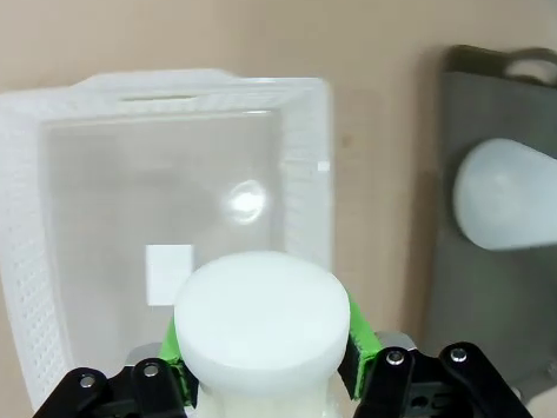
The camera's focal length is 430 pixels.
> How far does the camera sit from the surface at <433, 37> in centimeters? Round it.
35
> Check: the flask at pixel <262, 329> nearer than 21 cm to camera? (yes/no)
yes
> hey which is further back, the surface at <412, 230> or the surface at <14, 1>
surface at <412, 230>
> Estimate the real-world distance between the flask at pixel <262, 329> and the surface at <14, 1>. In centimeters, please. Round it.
31
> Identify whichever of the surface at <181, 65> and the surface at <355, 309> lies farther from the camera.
surface at <181, 65>
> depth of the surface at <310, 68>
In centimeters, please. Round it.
33
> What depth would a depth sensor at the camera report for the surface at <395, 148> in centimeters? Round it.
35
